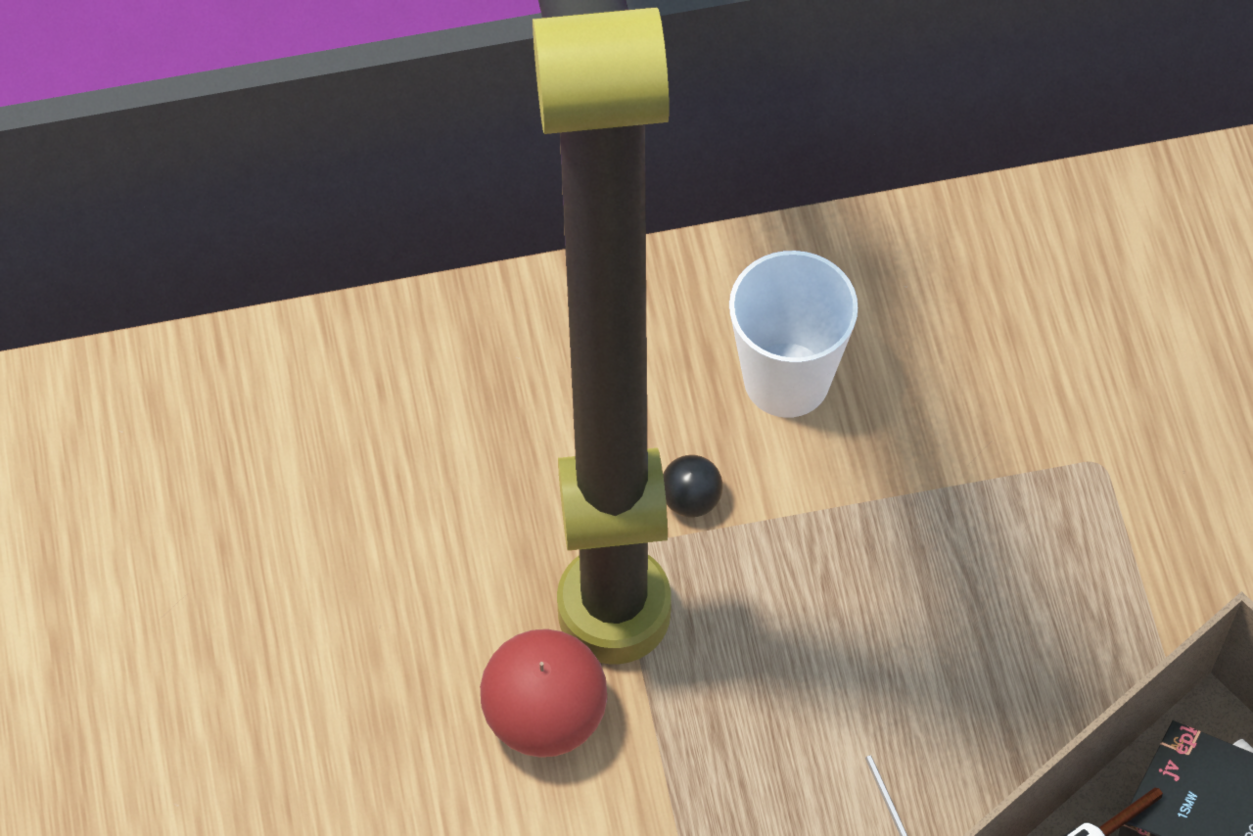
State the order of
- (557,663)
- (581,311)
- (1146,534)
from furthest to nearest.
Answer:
(1146,534), (557,663), (581,311)

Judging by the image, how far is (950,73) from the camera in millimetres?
2277

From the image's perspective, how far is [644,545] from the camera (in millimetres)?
1928

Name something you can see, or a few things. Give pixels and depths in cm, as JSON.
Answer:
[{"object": "cup", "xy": [791, 324], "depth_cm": 211.9}]

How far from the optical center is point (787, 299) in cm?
209.5

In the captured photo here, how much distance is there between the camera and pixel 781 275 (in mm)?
2073

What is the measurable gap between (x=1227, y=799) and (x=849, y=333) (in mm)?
394

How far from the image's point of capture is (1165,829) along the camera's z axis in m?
1.88

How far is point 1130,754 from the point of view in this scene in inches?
78.48

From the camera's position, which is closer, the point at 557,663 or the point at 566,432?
the point at 557,663

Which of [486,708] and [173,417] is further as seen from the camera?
[173,417]

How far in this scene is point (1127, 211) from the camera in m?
2.19

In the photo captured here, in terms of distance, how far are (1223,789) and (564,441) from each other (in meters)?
0.51

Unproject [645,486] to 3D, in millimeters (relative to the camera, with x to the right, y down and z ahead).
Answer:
(12, 42, 1861)

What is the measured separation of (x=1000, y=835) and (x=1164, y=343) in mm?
420

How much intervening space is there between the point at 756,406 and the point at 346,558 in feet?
1.00

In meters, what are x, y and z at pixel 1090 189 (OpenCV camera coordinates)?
(0.337, -0.166, 2.201)

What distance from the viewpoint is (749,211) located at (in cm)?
239.3
